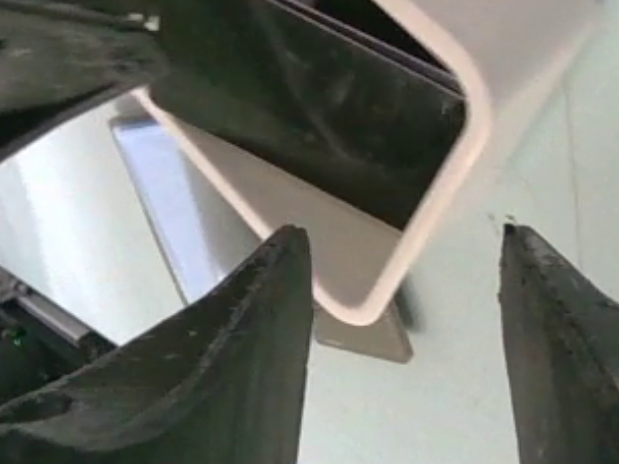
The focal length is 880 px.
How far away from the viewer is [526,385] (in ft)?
0.372

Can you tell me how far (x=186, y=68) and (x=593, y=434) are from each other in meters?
0.173

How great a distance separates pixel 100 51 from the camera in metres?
0.197

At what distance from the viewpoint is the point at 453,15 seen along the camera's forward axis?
0.547 feet

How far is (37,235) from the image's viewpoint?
1.882ft

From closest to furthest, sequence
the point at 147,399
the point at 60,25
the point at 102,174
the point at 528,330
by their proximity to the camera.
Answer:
the point at 147,399 → the point at 528,330 → the point at 60,25 → the point at 102,174

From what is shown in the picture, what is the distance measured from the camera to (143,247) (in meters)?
0.462

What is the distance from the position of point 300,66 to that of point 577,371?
0.454 feet

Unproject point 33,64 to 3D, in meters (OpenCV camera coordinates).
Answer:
(-0.059, -0.037, 0.195)

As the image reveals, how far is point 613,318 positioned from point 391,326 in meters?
0.221

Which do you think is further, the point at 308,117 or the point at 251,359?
the point at 308,117

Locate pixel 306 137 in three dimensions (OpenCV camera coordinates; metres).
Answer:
(0.000, -0.024, 0.225)

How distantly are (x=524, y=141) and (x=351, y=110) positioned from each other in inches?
2.30

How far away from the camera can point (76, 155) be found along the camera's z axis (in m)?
0.474

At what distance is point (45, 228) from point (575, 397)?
509 millimetres

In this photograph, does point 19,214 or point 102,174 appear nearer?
point 102,174

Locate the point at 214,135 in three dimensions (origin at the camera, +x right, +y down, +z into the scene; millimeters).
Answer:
(-25, -27, 240)

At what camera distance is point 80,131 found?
45.6 centimetres

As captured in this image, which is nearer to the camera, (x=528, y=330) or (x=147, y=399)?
(x=147, y=399)

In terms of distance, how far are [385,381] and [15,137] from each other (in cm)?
19.4

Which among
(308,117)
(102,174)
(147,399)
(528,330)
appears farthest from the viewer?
(102,174)

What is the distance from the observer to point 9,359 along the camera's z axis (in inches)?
24.84

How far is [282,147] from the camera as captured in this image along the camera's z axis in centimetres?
23.2
